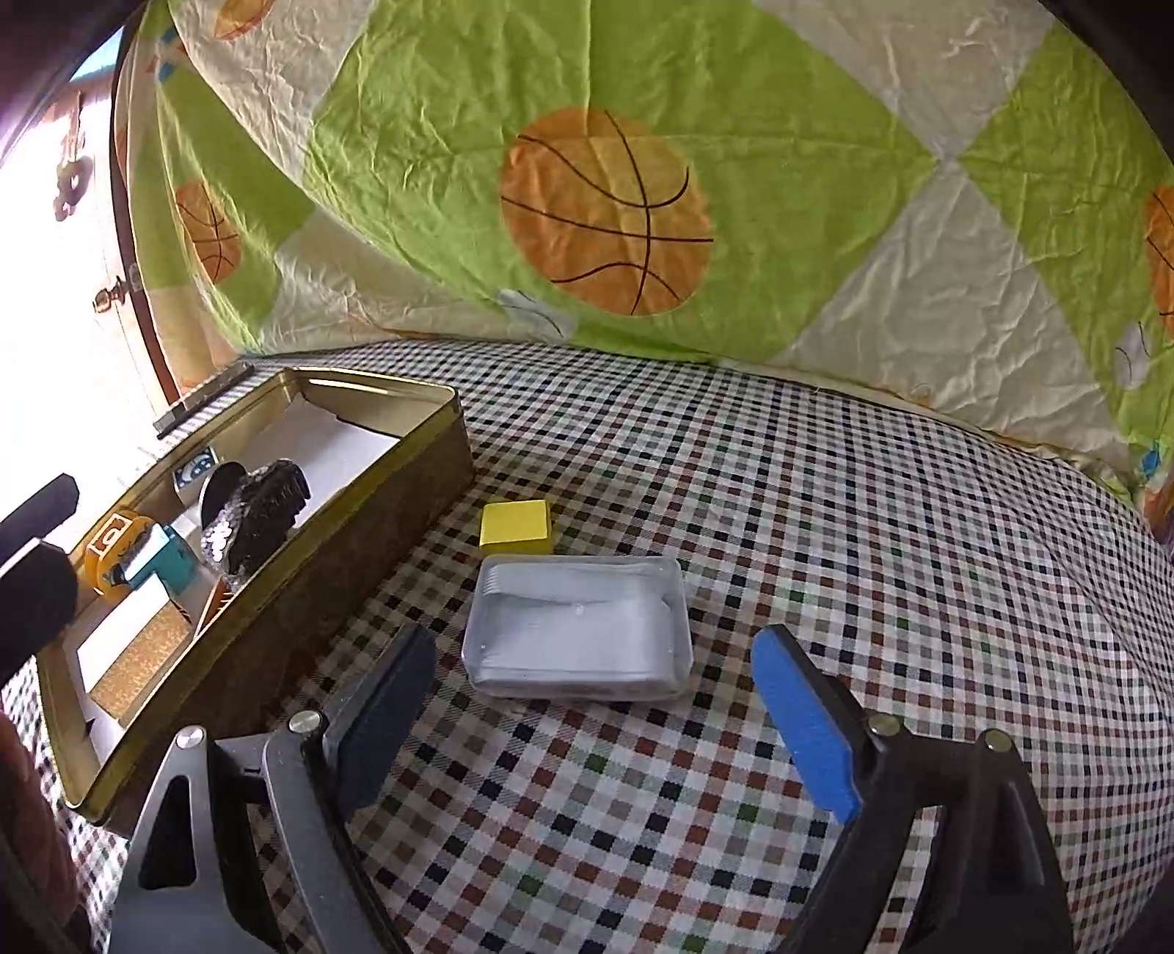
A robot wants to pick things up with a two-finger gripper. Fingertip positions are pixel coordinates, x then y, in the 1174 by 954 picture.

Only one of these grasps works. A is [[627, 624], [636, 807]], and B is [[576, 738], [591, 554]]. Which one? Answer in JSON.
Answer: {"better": "B", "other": "finger_hits_object"}

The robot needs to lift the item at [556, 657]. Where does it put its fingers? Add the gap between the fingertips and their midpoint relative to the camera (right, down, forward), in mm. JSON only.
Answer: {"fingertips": [[525, 710], [567, 528]], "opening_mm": 90, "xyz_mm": [-17, 41, 177]}

